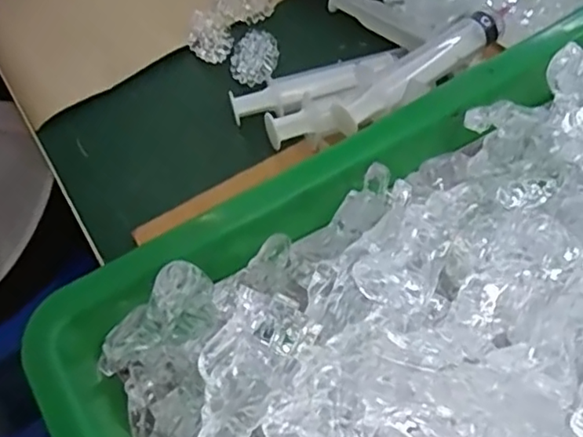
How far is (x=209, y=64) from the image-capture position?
38.2 centimetres

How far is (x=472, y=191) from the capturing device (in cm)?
24.9

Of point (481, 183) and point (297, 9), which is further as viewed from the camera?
point (297, 9)

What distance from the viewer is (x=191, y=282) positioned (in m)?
0.244

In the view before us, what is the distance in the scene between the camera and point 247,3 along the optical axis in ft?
1.263

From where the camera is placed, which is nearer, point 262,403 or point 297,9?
point 262,403

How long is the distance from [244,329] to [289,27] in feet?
0.780

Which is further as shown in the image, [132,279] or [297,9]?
[297,9]

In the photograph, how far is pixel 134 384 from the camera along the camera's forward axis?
0.852 ft

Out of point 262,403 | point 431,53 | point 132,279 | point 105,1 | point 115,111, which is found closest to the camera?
point 262,403

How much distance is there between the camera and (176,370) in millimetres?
257

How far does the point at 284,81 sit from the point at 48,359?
203 millimetres

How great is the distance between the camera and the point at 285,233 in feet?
0.883

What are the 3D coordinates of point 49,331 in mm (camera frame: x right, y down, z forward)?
(-92, 43, 228)

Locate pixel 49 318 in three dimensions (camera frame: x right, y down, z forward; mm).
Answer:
(-91, 38, 228)

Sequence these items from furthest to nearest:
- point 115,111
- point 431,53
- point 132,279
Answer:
point 115,111, point 431,53, point 132,279

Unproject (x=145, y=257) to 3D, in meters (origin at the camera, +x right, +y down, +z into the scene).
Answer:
(-0.058, 0.016, 0.242)

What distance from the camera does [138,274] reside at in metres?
0.244

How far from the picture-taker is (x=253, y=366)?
21.6 centimetres

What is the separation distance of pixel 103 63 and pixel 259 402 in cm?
34.0

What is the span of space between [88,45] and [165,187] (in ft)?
0.549

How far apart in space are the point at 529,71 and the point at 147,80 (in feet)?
0.745

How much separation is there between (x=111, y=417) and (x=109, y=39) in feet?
1.039
